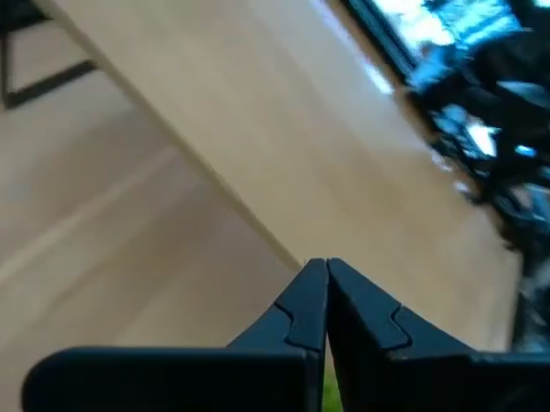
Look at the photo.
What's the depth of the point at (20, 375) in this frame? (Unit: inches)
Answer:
9.7 in
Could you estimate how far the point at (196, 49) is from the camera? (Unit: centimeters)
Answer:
22.9 cm
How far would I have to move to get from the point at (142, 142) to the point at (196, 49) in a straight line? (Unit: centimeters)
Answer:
14.6 cm
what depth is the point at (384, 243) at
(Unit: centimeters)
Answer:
27.6 cm
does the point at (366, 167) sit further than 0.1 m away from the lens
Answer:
yes
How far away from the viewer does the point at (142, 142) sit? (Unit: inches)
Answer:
13.8 in
